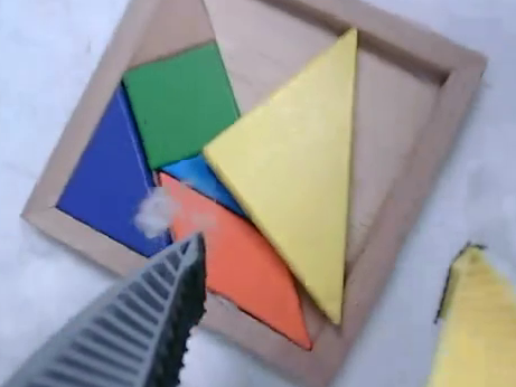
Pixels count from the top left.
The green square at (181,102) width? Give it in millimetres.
roughly 33 millimetres
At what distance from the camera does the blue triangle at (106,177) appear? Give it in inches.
Maybe 6.6 inches.
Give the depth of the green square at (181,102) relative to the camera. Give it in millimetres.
Around 165 millimetres.
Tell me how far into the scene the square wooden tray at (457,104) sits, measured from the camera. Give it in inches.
I'd estimate 6.2 inches.
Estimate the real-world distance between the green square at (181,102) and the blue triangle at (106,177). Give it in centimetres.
Straight line: 3.5 centimetres.
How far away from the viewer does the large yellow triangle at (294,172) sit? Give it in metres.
It's about 0.160 metres away.
